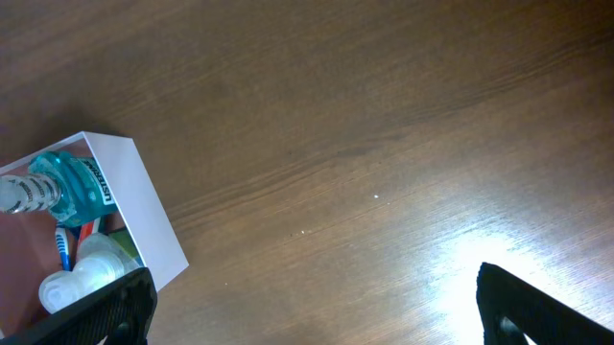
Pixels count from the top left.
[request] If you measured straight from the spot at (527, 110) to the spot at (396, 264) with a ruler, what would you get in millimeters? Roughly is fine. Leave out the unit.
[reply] 270
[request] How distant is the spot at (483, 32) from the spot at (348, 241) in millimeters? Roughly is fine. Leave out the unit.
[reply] 332
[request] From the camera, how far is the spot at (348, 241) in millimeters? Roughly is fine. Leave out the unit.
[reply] 420
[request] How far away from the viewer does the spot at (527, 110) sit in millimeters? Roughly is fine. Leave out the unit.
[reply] 411
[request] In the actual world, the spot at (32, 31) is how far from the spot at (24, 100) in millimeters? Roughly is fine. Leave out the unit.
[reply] 95
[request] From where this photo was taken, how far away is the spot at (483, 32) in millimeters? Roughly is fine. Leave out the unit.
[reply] 410
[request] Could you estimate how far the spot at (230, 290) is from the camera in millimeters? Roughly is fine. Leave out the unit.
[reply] 425
